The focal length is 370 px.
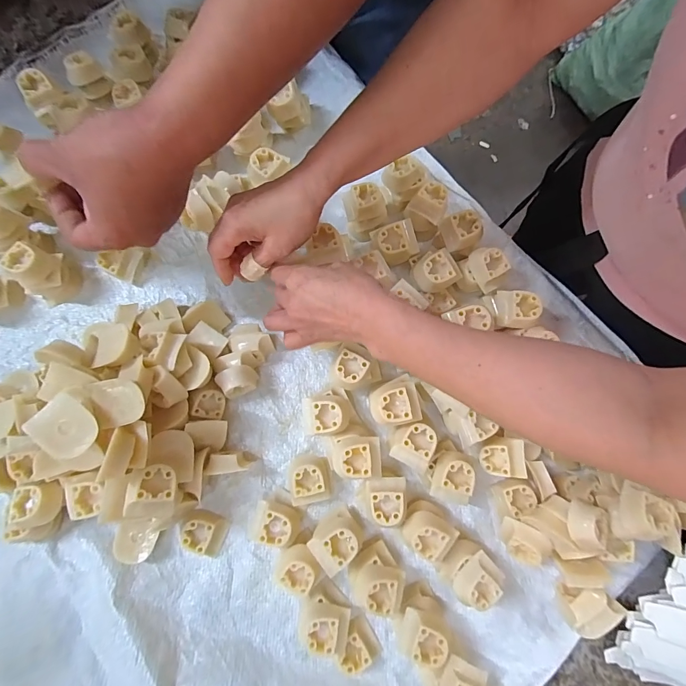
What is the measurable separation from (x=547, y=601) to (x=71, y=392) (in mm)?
483

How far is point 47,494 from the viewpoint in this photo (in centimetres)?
33.7

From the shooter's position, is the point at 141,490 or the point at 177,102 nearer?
the point at 177,102

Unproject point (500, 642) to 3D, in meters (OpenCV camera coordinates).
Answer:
(0.153, 0.292, 0.358)

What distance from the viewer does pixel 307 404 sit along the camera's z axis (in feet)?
1.199

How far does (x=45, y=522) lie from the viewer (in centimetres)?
34.0

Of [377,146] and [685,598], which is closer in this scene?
[377,146]

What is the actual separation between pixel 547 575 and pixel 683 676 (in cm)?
12.8

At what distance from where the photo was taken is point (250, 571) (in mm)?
371

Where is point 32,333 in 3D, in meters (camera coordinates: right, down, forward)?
(-0.351, -0.011, 0.416)

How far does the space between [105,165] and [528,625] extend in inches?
21.00

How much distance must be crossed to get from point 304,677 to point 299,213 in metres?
0.420

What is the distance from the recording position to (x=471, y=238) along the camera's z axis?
1.285 feet

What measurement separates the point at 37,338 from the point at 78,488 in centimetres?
20.0

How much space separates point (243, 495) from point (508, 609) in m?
0.289

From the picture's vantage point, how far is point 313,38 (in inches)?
8.77

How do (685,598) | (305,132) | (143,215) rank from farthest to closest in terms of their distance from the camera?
(305,132)
(685,598)
(143,215)

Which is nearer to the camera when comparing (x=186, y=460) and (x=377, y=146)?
(x=377, y=146)

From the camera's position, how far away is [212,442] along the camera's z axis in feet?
1.237

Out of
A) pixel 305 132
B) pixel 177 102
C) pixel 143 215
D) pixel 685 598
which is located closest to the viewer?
pixel 177 102

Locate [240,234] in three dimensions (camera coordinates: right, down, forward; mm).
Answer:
(-83, -89, 301)

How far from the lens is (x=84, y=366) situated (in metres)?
0.332

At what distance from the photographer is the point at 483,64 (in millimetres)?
252
